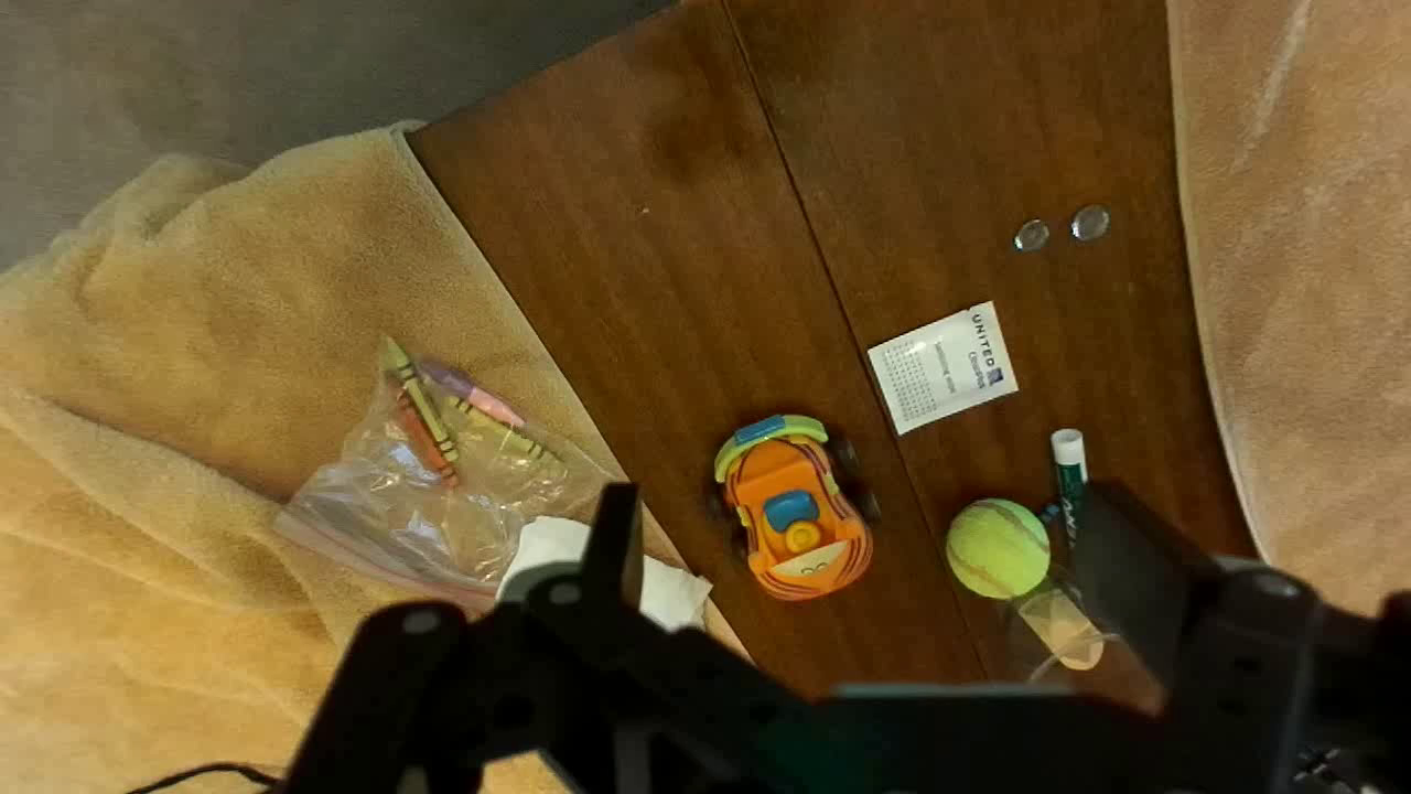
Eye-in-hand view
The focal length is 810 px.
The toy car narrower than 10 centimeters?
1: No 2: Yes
2
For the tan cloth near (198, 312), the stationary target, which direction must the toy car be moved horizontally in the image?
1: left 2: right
1
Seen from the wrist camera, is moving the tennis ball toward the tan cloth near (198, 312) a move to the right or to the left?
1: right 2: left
2
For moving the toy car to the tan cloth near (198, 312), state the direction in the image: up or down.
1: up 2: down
1
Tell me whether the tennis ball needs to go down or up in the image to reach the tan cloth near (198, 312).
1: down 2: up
2
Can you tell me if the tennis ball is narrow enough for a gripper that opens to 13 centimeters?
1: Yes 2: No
1
